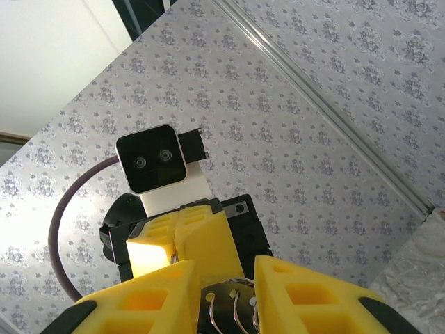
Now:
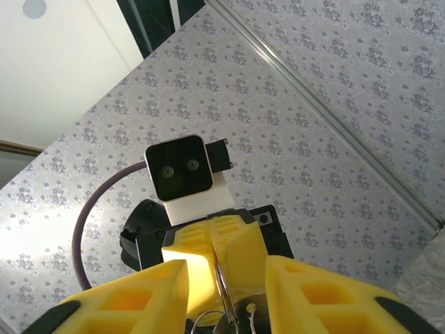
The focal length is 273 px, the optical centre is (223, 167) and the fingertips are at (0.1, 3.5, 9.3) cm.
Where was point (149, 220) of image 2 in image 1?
[130, 213]
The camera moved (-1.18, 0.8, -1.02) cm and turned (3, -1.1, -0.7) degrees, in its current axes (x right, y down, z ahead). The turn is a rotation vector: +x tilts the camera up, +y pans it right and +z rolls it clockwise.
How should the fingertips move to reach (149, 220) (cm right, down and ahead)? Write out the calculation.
Same point in image 1: (130, 213)
Lens distortion: small
With the camera's turn undone = (130, 213) rotated by (-3, 1.1, 0.7) degrees = (134, 226)
Shift in x = 134 − 149 = -15 px
Pixels from centre = 134 − 223 = -89 px
Depth = (focal length × move right − pixels from centre × move ahead) ÷ shift = (273 × (-1.18) − (-89) × (-1.02)) ÷ (-15) = (-322.14 − 90.78) ÷ (-15) = -412.92 ÷ (-15) = 27.5 cm
Right of the camera = (x − centre x) × depth ÷ focal length = (149 − 223) × 27.5 ÷ 273 = -7.5 cm
Down from the camera = (y − centre y) × depth ÷ focal length = (220 − 167) × 27.5 ÷ 273 = 5.3 cm
From the fingertips = (right, down, depth) − fingertips = (-7.5, 5.3, 27.5) − (0.1, 3.5, 9.3) = (-7.6, 1.8, 18.2) cm
Would the fingertips close on that exact spot? no
